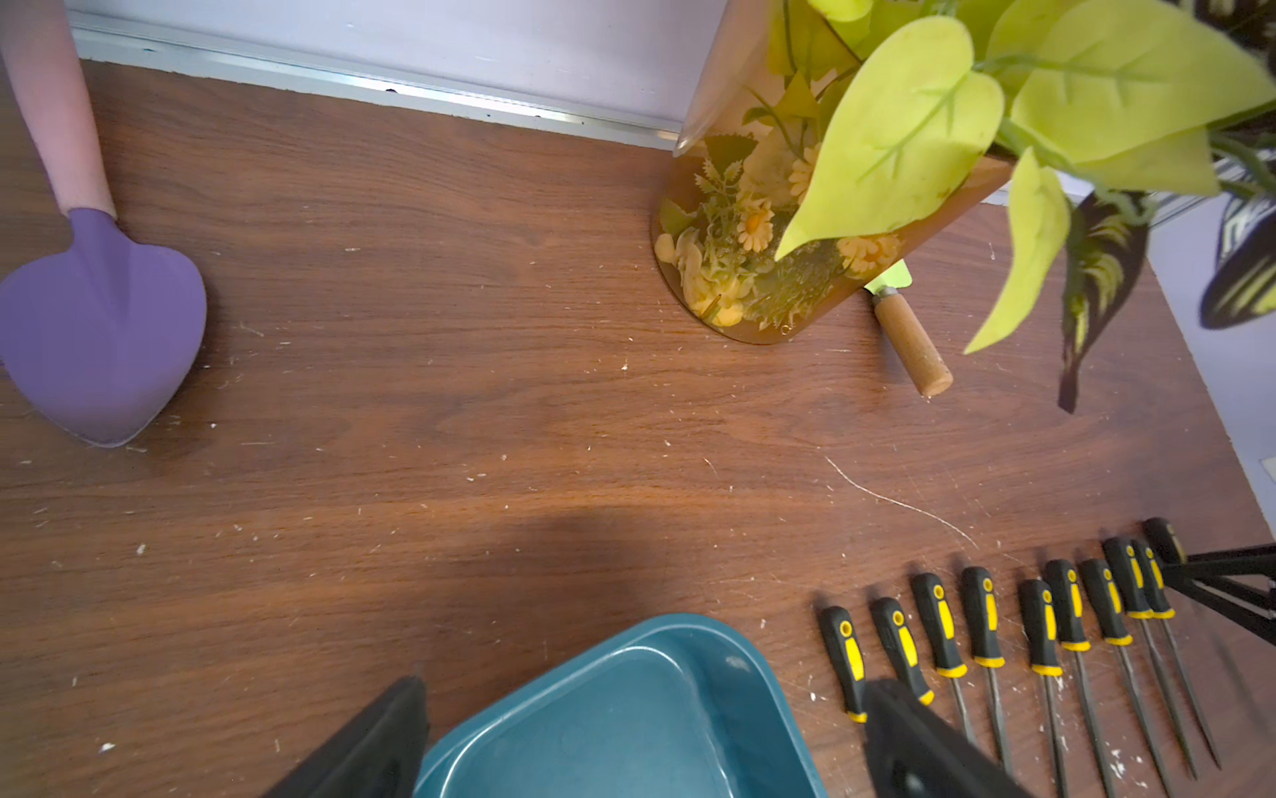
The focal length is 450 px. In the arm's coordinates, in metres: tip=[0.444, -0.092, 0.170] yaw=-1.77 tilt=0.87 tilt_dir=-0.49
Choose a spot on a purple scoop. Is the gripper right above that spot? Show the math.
Purple scoop: at (104, 308)
Going straight down, the gripper lands at: (543, 642)
Error right in the image ≈ -0.210 m
Error up in the image ≈ 0.136 m
Image right, in the arm's axes = (cos(yaw), sin(yaw)) = (cos(-1.77), sin(-1.77)) = (-0.198, -0.980)
Image up, in the arm's axes = (-sin(yaw), cos(yaw)) = (0.980, -0.198)
Move = error right × image right + error up × image up = -0.210 × (-0.198, -0.980) + 0.136 × (0.980, -0.198) = (0.175, 0.179) m
Target = tip + move = (0.444, -0.092) + (0.175, 0.179) = (0.619, 0.087) m
Length of the move = √(0.175² + 0.179²) = 0.250 m
Lined up (within 0.02 m)? 0.250 ≥ 0.02, so no
